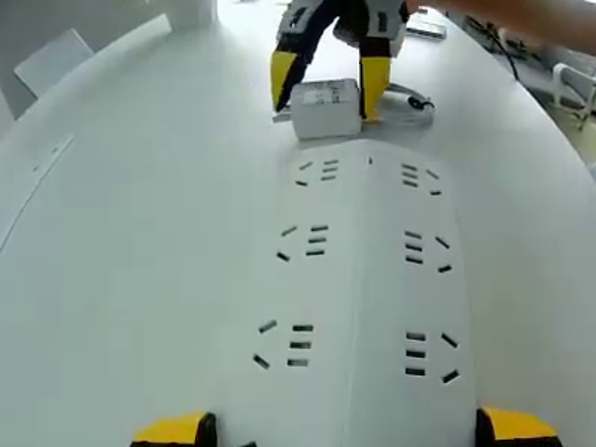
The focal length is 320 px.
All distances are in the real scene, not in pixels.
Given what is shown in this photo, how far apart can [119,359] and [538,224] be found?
0.26 metres

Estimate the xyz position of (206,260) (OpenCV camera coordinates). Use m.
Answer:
(-0.051, 0.019, 0.170)

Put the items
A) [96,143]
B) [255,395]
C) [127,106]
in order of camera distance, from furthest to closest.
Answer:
[127,106] → [96,143] → [255,395]

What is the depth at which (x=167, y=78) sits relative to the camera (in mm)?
394

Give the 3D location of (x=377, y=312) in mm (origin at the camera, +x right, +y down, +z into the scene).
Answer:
(28, 31, 107)

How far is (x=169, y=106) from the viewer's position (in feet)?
1.04

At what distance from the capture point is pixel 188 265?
0.555ft

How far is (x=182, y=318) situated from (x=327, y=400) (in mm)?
92

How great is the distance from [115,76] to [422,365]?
26.05 inches

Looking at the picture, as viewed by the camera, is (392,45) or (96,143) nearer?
(392,45)

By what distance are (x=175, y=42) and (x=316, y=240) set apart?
65.8 cm

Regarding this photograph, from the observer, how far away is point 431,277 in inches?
4.59

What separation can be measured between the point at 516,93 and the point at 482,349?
0.32 meters

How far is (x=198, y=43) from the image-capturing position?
0.51 m

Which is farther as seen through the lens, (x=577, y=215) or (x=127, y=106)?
(x=127, y=106)

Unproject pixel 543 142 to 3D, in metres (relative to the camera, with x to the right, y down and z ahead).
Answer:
(0.215, -0.083, 0.215)

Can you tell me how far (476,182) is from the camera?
18.6 centimetres

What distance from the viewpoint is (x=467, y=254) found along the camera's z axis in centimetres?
15.1

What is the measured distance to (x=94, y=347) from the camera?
0.14m

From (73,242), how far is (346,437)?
0.23m

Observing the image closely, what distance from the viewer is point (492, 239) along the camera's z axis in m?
0.15

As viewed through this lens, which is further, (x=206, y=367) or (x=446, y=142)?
(x=446, y=142)

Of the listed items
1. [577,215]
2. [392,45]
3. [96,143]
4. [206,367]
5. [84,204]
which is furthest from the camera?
[96,143]
